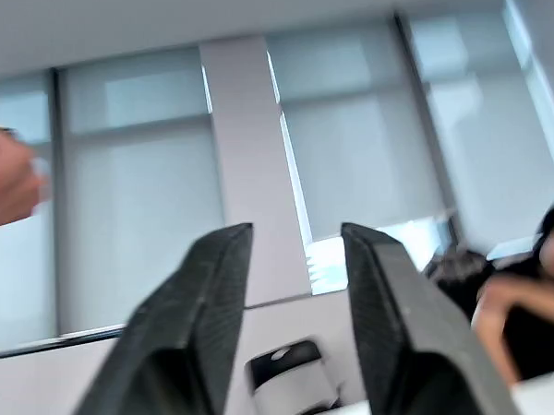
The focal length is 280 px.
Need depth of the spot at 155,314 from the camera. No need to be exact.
0.05 m.
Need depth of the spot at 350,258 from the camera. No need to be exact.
0.08 m.
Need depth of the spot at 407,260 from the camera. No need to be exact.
0.06 m.
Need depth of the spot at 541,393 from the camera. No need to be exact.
0.64 m.
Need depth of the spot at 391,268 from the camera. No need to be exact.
0.06 m.
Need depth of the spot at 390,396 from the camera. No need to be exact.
0.06 m.
